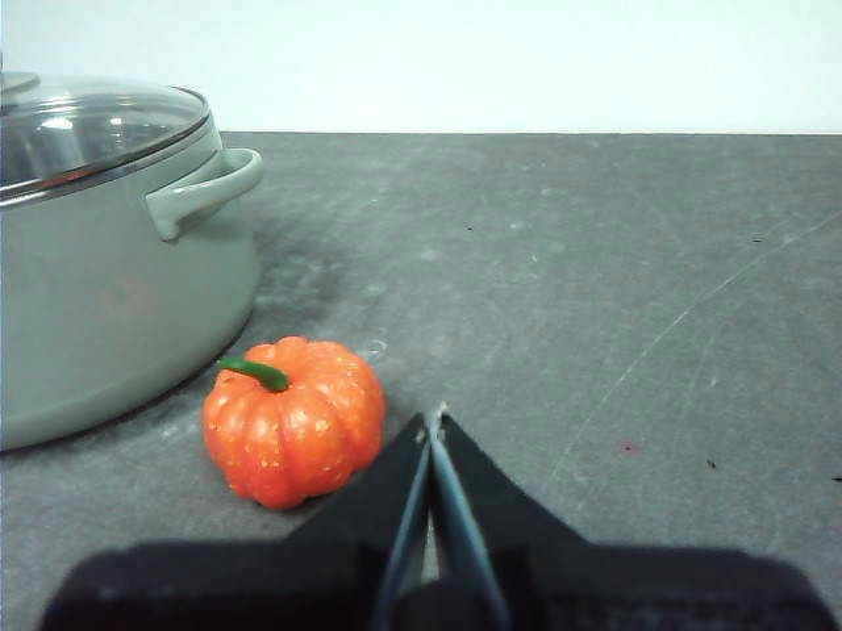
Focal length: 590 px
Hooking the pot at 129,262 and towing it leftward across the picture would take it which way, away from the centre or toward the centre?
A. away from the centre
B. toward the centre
A.
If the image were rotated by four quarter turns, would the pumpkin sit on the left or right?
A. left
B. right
A.
